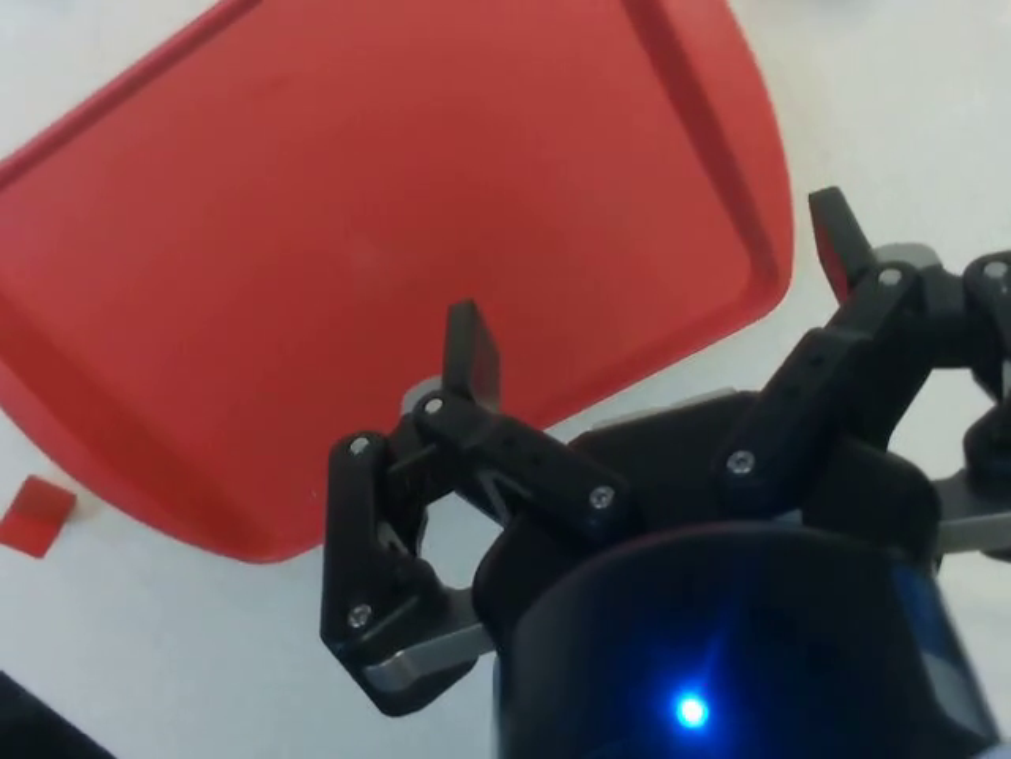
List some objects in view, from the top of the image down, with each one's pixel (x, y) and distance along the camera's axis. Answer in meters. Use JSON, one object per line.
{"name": "red plastic tray", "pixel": [239, 258], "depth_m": 0.468}
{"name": "small red square", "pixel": [33, 521], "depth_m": 0.534}

